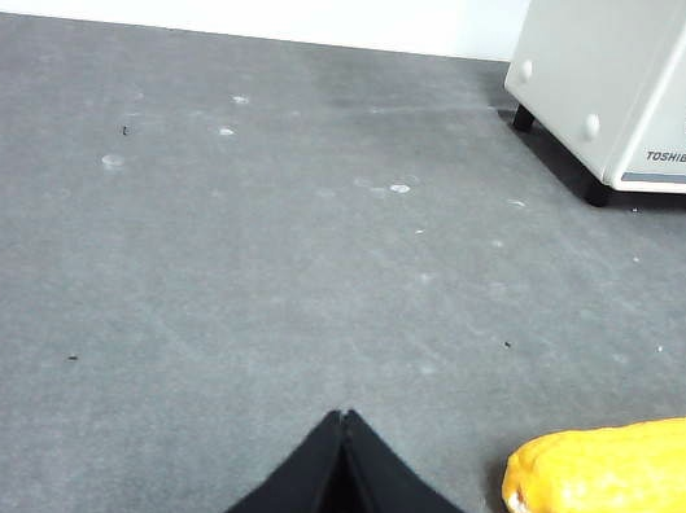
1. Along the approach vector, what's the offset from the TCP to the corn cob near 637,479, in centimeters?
6.9 cm
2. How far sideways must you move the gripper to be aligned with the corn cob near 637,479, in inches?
Right: 4.0 in
